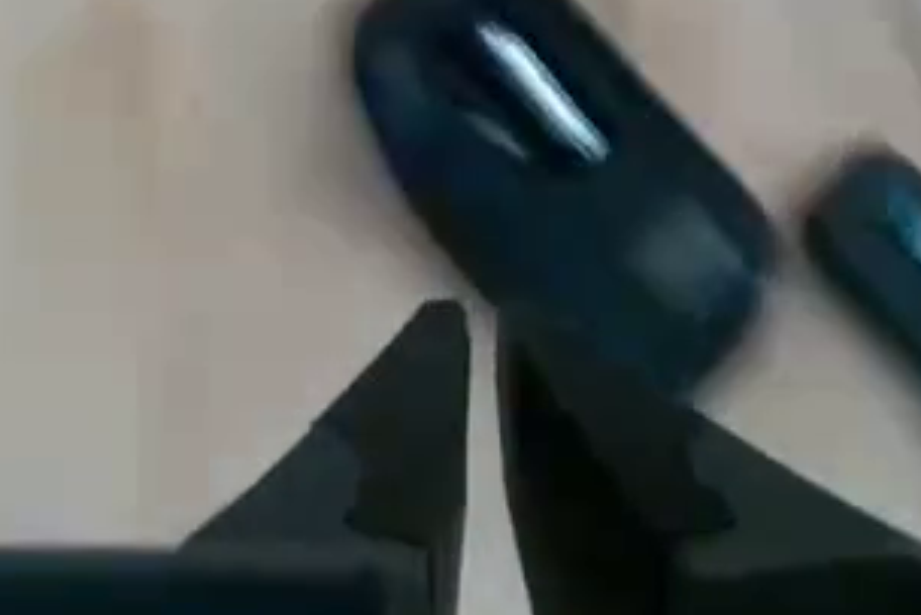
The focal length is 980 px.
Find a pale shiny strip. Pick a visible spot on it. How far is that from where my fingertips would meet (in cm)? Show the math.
Where the fingertips would meet: at (493, 347), depth ~ 10.9 cm
Pale shiny strip: at (528, 92), depth ~ 21.1 cm
Forward = object depth - fingertip depth = 21.1 - 10.9 = 10.2 cm
Right of the fingertips ~ 1.8 cm
Down from the fingertips ~ -3.7 cm
Distance = sqrt(forward**2 + right**2 + down**2) = sqrt(10.2**2 + 1.8**2 + (-3.7)**2) = 11.0 cm
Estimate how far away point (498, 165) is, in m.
0.203
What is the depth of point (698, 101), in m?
0.262
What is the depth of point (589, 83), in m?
0.219
